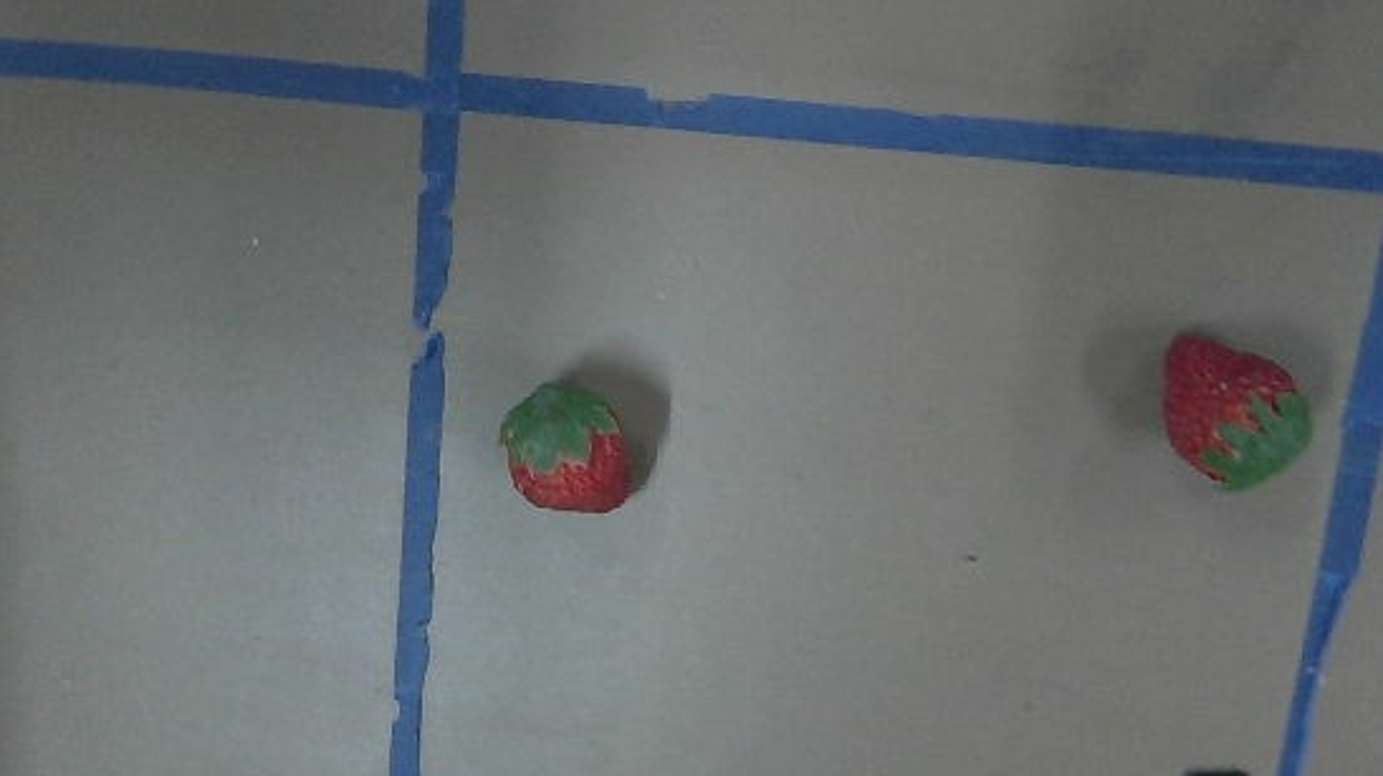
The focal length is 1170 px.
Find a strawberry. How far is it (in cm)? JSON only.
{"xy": [1235, 408], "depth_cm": 27.2}
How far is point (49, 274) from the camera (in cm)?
32.9
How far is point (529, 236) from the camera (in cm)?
31.2
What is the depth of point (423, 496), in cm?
32.7
